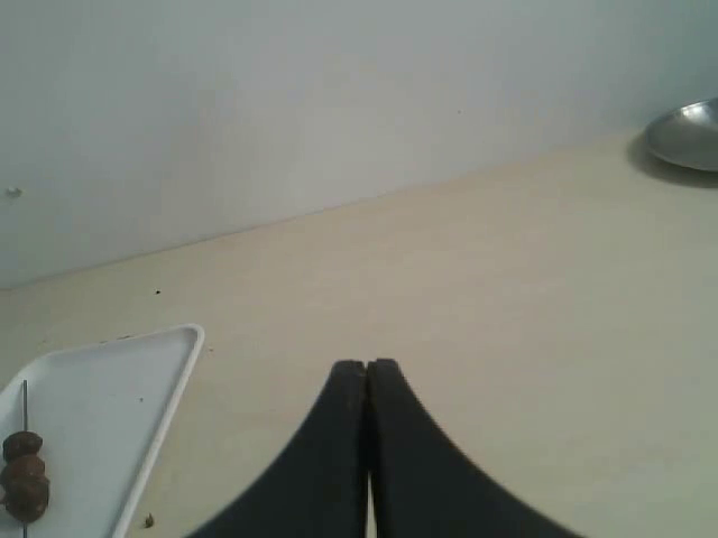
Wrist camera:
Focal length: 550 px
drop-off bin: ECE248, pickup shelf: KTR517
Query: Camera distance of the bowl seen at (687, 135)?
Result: 608 millimetres
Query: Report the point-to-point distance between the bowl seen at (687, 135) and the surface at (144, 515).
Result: 628 millimetres
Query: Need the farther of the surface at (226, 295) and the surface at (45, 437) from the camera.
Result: the surface at (226, 295)
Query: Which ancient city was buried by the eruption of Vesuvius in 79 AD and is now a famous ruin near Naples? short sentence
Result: Pompeii was buried by the eruption of Vesuvius in 79 AD.
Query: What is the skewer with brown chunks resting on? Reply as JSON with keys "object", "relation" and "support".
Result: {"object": "skewer with brown chunks", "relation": "on", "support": "white tray"}
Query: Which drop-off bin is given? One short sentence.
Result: The drop-off bin is ECE248.
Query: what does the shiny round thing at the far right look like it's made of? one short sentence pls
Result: It looks like it's made of metal.
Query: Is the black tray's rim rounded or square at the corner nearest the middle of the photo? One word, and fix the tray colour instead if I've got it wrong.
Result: White
